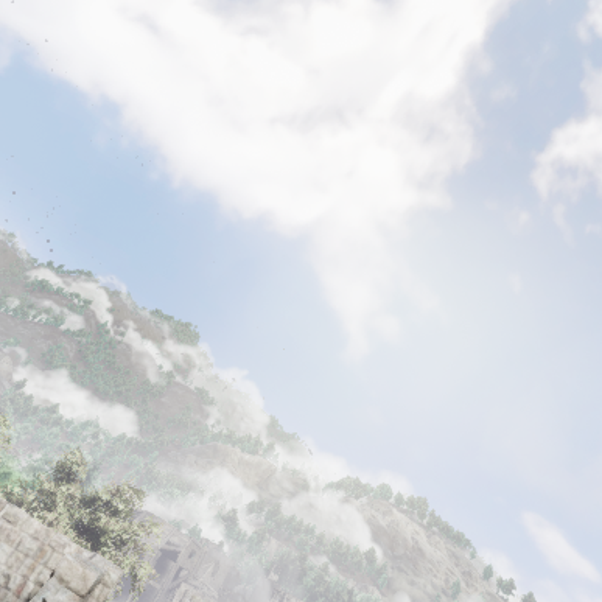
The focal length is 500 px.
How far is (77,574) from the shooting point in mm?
11248

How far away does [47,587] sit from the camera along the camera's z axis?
35.5 ft

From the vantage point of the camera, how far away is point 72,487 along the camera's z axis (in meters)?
26.7

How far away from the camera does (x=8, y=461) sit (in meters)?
31.8

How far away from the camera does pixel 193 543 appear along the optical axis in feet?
241

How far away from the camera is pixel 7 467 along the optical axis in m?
31.7

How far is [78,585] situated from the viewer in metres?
11.2

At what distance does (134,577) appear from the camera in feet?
92.0
